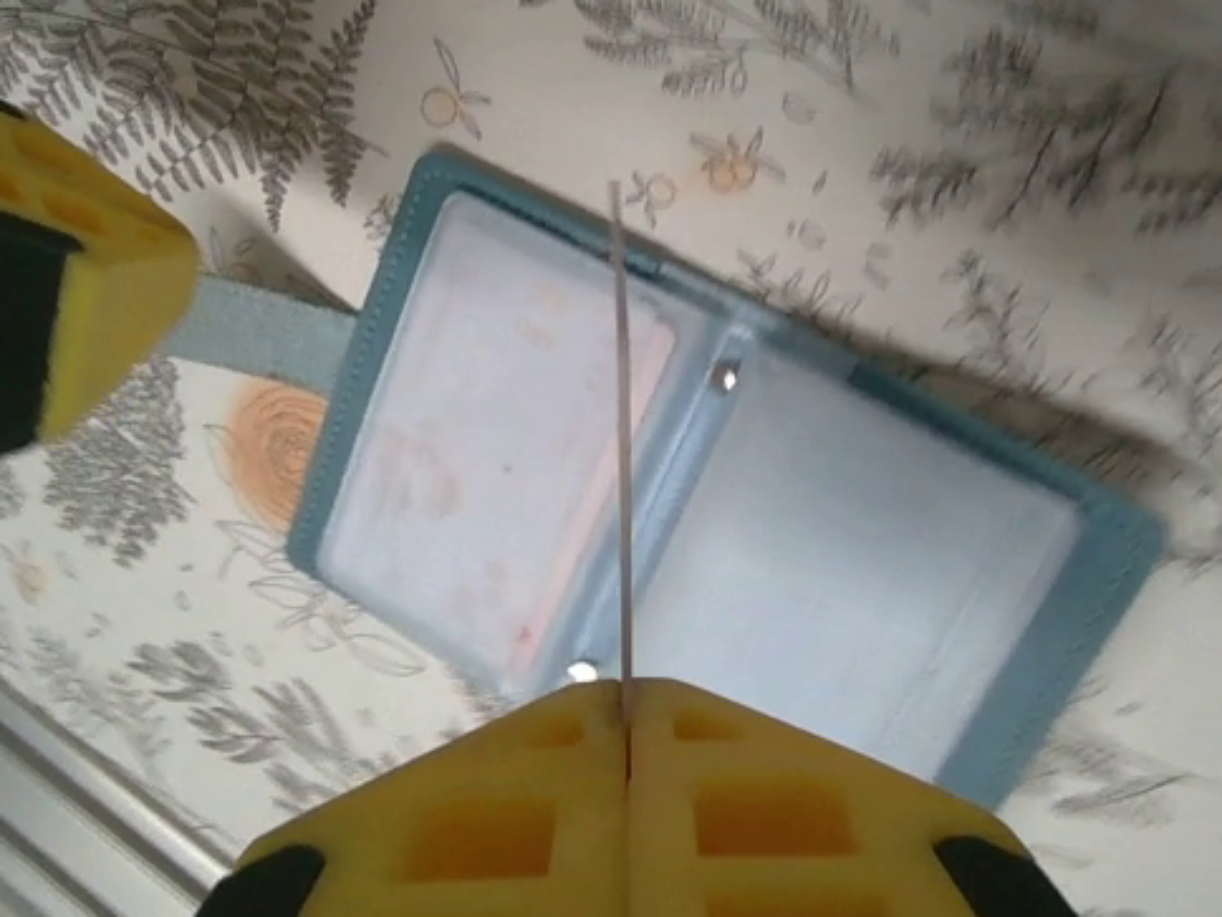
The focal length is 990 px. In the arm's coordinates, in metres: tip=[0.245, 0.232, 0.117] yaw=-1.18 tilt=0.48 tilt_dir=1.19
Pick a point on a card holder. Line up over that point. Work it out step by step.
Card holder: pixel (867, 567)
Going straight down, the gripper lands at: (792, 501)
Gap right in the picture ≈ 0.013 m
Gap up in the picture ≈ -0.011 m
Picture right, in the arm's axes = (cos(yaw), sin(yaw)) = (cos(-1.18), sin(-1.18)) = (0.381, -0.925)
Picture up, in the arm's axes = (-sin(yaw), cos(yaw)) = (0.925, 0.381)
Move = gap right × picture right + gap up × picture up = 0.013 × (0.381, -0.925) + (-0.011) × (0.925, 0.381) = (-0.005, -0.016) m
Goal = tip + move = (0.245, 0.232) + (-0.005, -0.016) = (0.240, 0.216) m
Length of the move = √((-0.005)² + (-0.016)²) = 0.017 m
Lined up before the move (within 0.02 m)? 0.017 < 0.02, so yes
